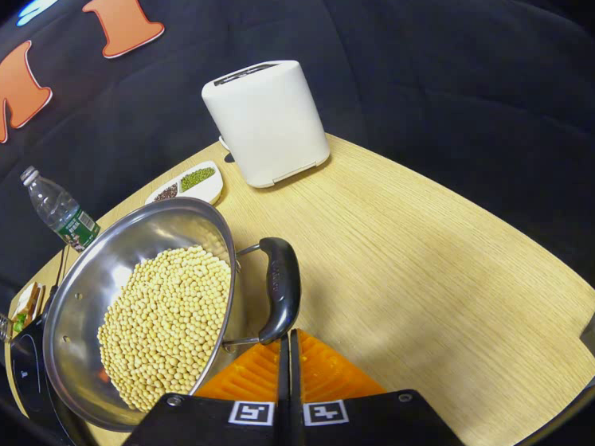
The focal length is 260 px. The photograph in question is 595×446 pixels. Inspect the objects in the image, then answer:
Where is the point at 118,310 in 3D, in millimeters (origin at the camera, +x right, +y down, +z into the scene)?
(-219, 123, 242)

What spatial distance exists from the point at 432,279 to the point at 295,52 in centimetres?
72.4

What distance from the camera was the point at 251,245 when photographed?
274 millimetres

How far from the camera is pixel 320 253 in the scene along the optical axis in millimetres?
234

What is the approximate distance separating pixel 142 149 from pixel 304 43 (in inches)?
22.19

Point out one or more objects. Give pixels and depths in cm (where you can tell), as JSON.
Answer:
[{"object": "dark induction cooktop", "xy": [26, 375]}, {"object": "steel pot", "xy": [95, 304], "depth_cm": 24.1}, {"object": "water bottle", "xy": [57, 212]}, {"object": "white toaster", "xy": [265, 120], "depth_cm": 26.4}]

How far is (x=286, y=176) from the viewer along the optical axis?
317 millimetres

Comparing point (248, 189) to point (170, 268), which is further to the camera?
point (248, 189)

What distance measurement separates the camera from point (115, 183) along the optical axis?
56.1 centimetres

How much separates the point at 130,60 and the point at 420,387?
0.81m

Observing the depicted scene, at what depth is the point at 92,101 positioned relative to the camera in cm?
40.7

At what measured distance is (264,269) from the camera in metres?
0.24

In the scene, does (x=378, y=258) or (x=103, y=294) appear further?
(x=103, y=294)

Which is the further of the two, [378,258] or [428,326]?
[378,258]

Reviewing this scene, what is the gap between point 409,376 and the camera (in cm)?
12.9

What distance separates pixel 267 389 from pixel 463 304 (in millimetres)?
152

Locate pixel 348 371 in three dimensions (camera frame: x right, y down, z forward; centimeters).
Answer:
(2.3, 7.3, 9.2)

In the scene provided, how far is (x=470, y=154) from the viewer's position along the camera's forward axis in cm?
56.5
